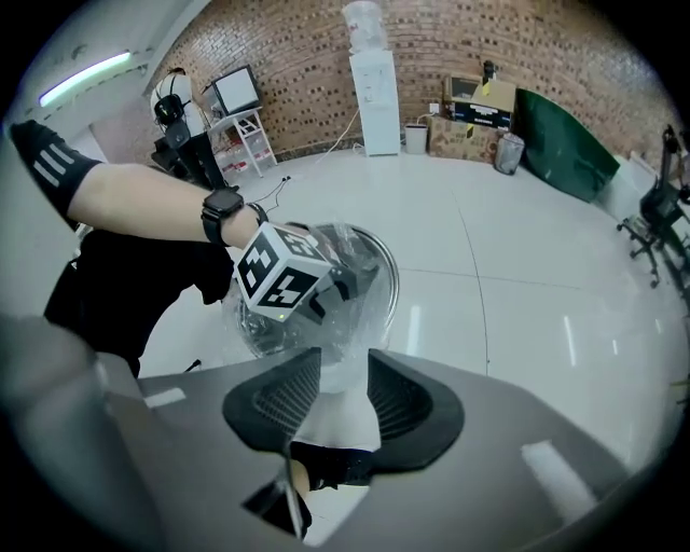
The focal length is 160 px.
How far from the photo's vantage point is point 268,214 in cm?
101.1

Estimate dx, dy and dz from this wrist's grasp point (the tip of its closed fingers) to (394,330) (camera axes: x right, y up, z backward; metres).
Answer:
(0.150, -0.122, -0.342)

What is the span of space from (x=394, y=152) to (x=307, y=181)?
2.561ft

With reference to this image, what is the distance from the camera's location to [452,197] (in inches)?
29.20

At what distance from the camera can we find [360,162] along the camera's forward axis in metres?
1.230

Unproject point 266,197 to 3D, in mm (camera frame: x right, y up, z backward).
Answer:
(-637, 593, -1183)

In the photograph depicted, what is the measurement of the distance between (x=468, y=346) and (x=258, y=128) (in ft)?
8.228

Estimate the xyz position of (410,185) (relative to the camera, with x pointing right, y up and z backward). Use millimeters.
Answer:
(388, 506, -869)

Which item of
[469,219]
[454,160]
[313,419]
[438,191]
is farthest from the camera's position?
[454,160]

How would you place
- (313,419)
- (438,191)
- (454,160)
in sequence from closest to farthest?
(313,419), (438,191), (454,160)

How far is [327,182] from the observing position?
1098 mm

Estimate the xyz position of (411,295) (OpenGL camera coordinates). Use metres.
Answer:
(0.212, -0.081, -0.497)

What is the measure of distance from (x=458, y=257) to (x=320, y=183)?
1020 millimetres

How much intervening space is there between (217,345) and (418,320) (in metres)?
0.752

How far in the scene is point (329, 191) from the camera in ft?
3.307

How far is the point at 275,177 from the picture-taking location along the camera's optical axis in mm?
1483

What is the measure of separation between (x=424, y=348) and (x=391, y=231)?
1.573ft

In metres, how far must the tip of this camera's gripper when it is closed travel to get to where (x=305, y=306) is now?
0.149

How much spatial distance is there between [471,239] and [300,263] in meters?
0.712

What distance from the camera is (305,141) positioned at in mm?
1598

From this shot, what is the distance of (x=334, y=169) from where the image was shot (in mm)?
1230

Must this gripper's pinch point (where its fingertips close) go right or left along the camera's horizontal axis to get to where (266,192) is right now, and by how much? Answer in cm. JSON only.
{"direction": "left", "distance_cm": 68.2}

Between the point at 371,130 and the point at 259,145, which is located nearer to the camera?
the point at 371,130

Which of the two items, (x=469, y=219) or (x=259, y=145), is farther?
(x=259, y=145)

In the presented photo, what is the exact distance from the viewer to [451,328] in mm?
410

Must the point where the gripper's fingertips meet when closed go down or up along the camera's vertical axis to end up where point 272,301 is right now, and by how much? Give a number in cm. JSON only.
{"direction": "up", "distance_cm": 2.2}

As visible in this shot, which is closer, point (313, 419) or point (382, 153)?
point (313, 419)
